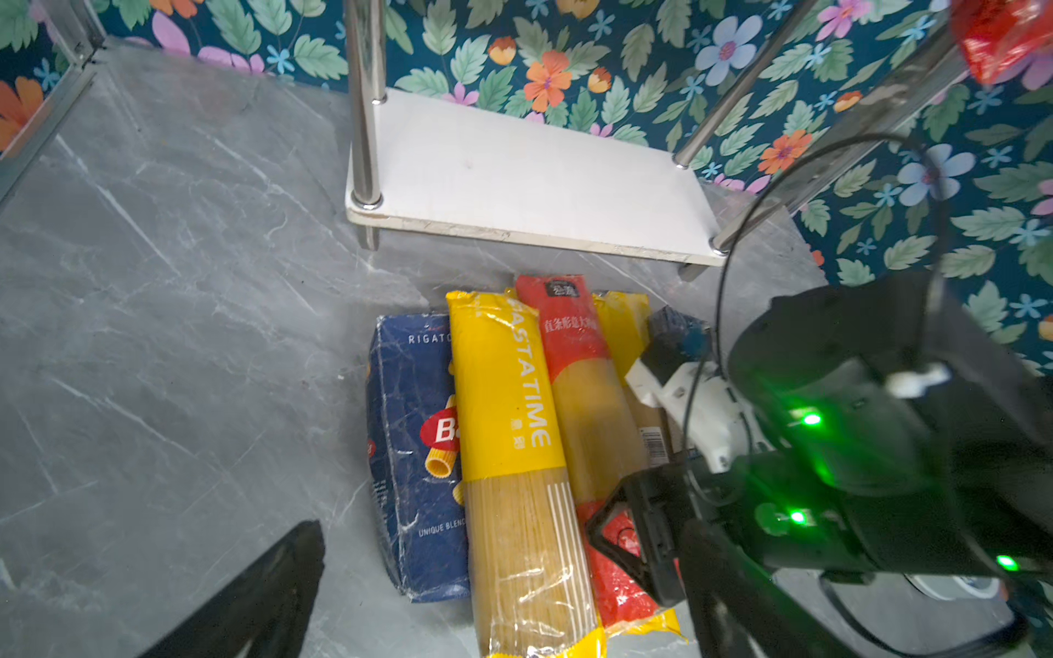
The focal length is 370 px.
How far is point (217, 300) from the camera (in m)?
0.352
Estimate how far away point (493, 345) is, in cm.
31.2
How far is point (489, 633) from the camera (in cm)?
23.3
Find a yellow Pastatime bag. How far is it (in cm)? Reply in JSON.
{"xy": [532, 597], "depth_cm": 23.8}
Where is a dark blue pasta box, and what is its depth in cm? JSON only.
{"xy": [411, 412], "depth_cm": 29.3}
